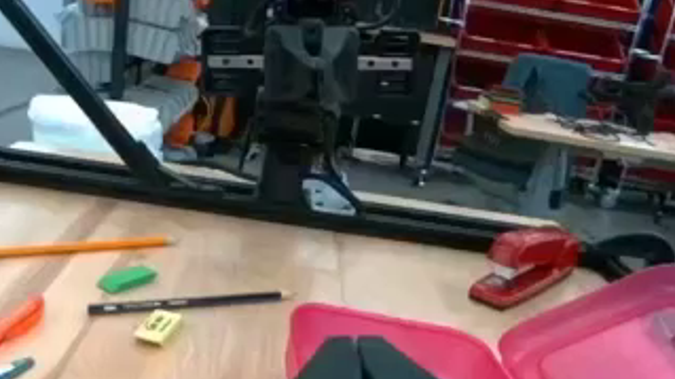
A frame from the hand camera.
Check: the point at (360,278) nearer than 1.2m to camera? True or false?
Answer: True.
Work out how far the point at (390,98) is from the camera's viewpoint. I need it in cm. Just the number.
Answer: 61.1
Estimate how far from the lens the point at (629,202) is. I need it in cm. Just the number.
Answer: 467.6
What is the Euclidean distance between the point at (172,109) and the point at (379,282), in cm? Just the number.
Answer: 251.2
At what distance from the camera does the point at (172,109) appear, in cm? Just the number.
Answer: 299.4
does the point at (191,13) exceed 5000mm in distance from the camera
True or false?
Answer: False.
